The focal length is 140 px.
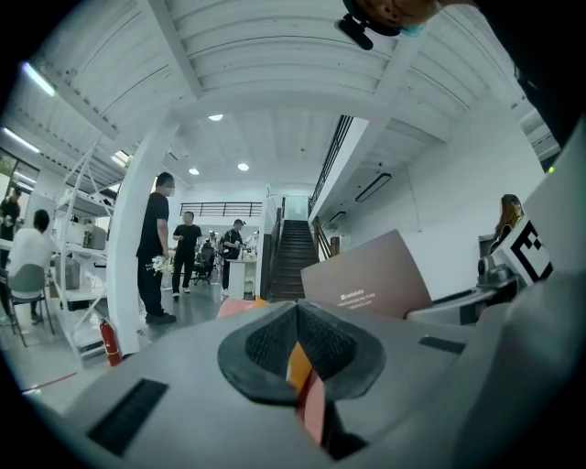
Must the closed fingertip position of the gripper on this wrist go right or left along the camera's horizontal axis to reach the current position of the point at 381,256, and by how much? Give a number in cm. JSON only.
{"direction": "right", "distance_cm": 10.9}

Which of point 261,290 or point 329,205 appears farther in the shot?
point 329,205

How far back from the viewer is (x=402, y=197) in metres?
2.315

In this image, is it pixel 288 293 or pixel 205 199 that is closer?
pixel 288 293

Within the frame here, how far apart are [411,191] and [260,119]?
15.696 feet

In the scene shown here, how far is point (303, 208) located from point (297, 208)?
0.342 m

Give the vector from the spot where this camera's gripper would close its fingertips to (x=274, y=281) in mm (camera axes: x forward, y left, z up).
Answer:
(2867, 451, -1014)

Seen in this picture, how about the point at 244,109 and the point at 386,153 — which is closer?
the point at 244,109

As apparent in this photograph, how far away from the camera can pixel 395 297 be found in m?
0.139

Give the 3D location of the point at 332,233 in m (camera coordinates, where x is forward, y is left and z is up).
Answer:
(5.508, -1.571, 0.030)

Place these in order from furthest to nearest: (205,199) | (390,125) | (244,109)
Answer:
(205,199), (390,125), (244,109)

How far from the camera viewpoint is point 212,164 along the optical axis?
5643 millimetres

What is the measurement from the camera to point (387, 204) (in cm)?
277.7

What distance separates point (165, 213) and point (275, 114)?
455.8 centimetres

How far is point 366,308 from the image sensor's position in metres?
0.158

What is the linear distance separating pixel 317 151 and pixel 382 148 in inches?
162.62

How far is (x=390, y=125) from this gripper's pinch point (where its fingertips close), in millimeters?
2412

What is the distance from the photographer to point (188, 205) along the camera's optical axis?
6.402 meters

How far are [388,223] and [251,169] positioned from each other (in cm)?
625.0

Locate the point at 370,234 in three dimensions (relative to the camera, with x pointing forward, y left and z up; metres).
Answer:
(3.497, -2.073, -0.005)

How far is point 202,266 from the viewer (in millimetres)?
3071

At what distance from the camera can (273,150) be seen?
5.288 metres

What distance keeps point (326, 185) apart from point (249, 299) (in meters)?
3.025

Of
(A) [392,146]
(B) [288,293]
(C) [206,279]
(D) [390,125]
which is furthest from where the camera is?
(C) [206,279]

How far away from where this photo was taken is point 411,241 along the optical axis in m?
2.102

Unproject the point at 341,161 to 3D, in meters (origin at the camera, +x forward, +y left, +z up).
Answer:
(2.224, -0.830, 1.280)

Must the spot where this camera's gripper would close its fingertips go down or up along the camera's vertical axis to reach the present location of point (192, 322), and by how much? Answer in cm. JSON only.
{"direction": "down", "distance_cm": 101.0}
